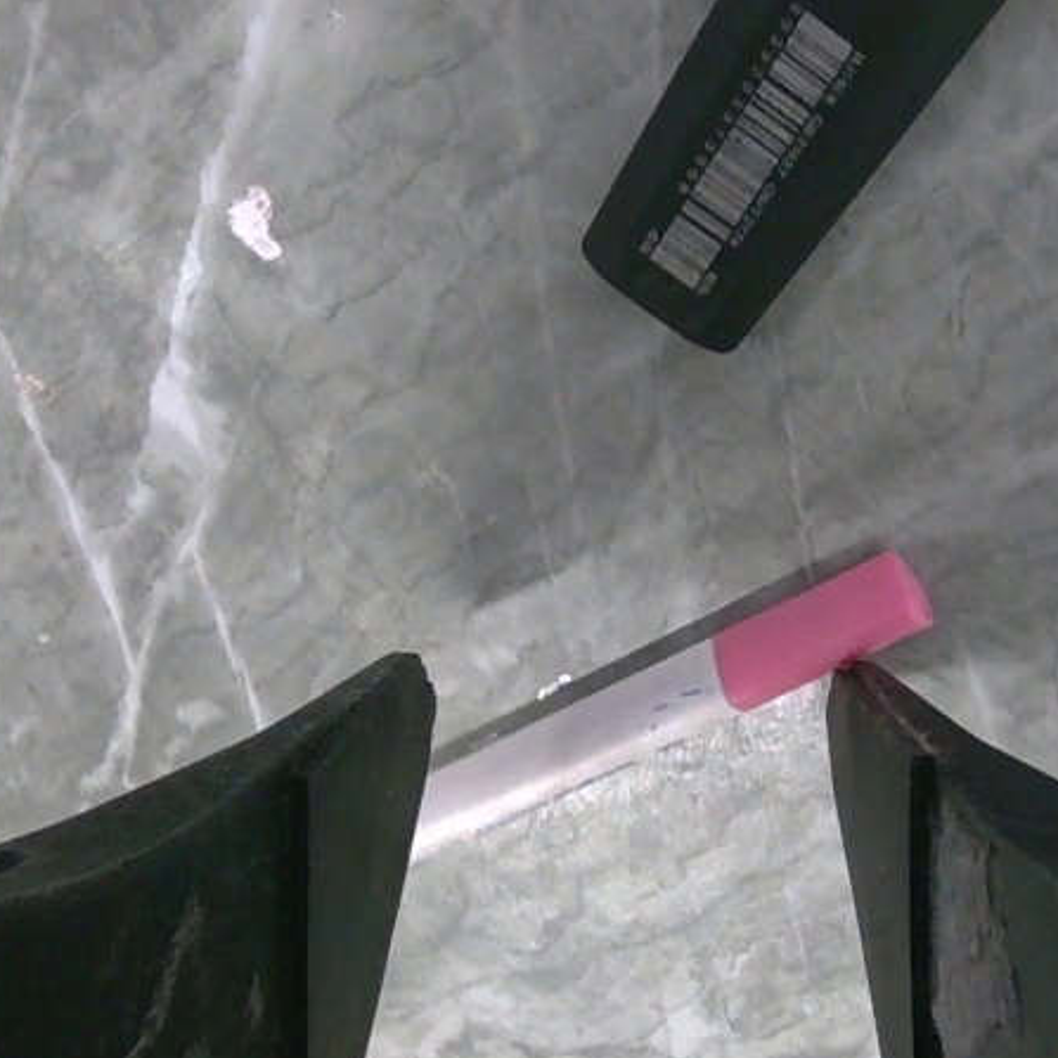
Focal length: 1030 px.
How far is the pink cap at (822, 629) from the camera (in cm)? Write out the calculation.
Actual size ~ 3.2 cm
Edges: (721, 677), (918, 584)
Size in the image = sqrt((918 - 721)**2 + (677 - 584)**2) = 218 px
Depth = focal length * actual size / size in the image = 1030 * 3.2 / 218 = 15.1 cm
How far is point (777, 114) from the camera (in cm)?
11.5
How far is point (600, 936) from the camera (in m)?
0.185
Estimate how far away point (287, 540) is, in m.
0.164
